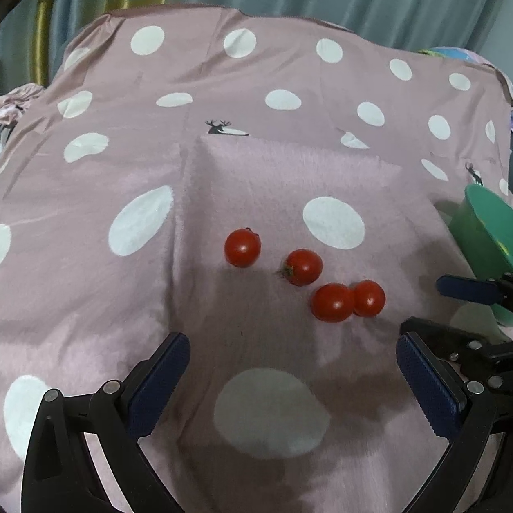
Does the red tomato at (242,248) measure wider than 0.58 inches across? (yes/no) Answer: yes
